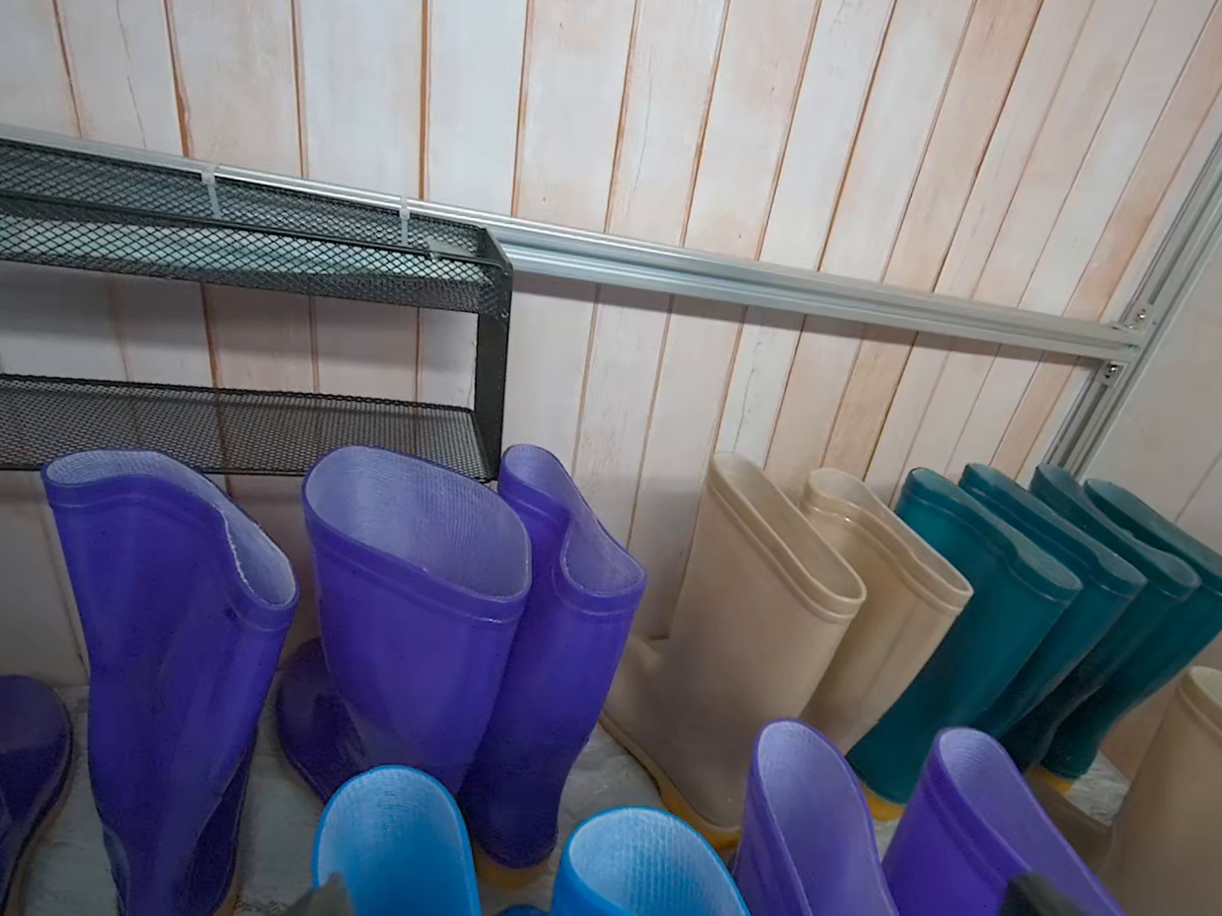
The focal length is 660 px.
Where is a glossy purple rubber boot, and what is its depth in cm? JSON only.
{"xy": [589, 579], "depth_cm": 34.4}
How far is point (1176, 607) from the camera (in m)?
0.511
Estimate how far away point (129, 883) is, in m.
0.377
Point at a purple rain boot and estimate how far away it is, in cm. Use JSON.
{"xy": [182, 575], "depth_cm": 34.9}
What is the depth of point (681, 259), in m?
0.525
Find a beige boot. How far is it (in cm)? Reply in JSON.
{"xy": [767, 596], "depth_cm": 42.2}
